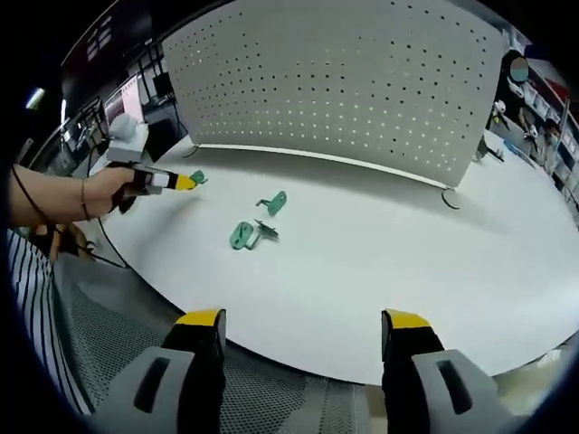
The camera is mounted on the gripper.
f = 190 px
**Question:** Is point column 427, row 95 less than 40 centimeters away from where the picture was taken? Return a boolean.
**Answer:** true

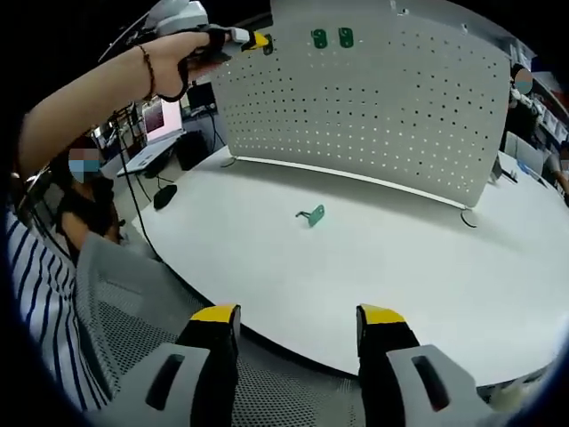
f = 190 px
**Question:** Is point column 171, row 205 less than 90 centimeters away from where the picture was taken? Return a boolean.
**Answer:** true

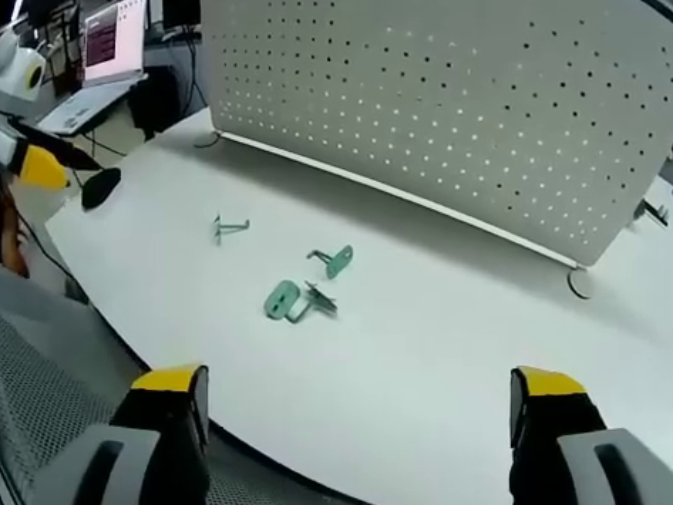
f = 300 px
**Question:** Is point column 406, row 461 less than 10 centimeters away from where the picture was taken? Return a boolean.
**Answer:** false

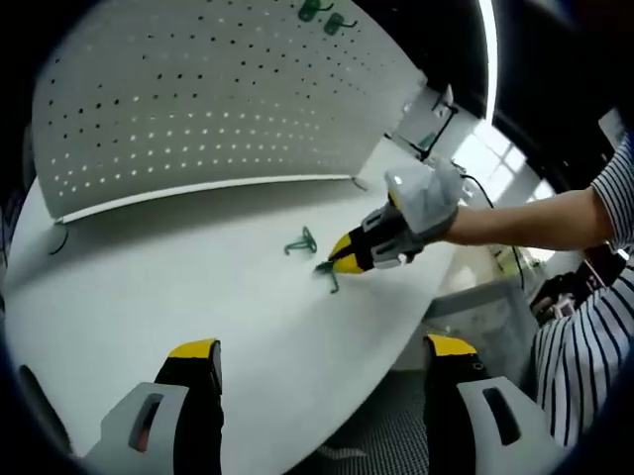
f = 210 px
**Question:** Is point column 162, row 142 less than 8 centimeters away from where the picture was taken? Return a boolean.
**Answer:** false

